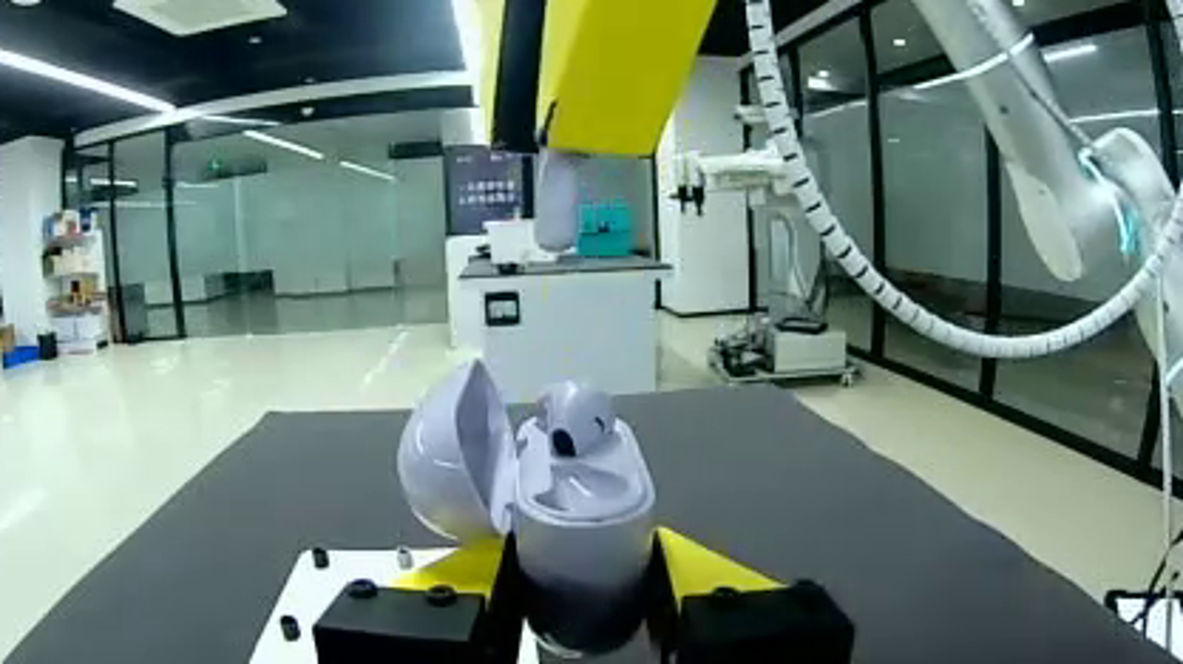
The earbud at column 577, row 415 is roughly 1.4 centimeters across.
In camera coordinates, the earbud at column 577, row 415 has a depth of 10.8 centimeters.
